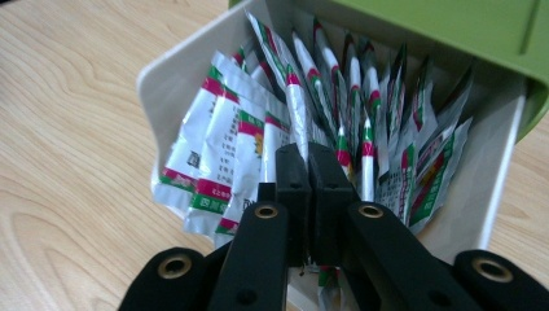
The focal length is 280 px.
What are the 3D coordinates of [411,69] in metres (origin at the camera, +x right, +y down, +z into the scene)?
(0.084, -0.052, 0.171)

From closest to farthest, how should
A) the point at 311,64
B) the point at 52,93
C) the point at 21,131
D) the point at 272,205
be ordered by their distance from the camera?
the point at 272,205 → the point at 311,64 → the point at 21,131 → the point at 52,93

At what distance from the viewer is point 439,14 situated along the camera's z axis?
0.12 meters

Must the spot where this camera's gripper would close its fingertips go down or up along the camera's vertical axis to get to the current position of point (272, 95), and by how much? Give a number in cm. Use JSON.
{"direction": "up", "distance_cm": 4.0}

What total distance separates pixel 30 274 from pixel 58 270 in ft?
0.05

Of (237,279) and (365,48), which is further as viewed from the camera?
(365,48)

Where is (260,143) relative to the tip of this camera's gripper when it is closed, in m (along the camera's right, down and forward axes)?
(-0.015, -0.013, 0.030)

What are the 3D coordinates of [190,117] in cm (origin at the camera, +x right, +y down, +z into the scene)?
(-4.1, -1.9, 13.9)

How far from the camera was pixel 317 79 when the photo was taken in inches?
5.69

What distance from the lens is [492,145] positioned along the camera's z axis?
0.11 meters

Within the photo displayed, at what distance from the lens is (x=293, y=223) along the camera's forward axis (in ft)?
0.26

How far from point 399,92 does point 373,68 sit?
2.1cm

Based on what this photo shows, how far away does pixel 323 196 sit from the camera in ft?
0.25

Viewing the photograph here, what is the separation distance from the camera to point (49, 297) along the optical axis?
0.17m

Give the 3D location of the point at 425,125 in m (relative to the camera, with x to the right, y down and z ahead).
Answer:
(0.073, -0.014, 0.134)

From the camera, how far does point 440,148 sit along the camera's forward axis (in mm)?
135

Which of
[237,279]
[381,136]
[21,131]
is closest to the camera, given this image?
[237,279]

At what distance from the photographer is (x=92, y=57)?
29.4 centimetres

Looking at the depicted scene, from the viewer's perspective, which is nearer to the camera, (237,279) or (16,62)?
(237,279)

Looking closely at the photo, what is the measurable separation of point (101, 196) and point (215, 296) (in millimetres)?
194

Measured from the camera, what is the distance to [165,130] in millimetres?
142

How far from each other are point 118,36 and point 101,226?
23.0cm

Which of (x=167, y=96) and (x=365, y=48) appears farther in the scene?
(x=365, y=48)

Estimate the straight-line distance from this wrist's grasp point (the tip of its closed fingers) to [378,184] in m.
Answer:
0.04

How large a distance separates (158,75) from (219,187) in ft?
0.18

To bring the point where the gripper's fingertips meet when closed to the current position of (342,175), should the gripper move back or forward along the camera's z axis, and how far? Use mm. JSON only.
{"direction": "back", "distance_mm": 28}
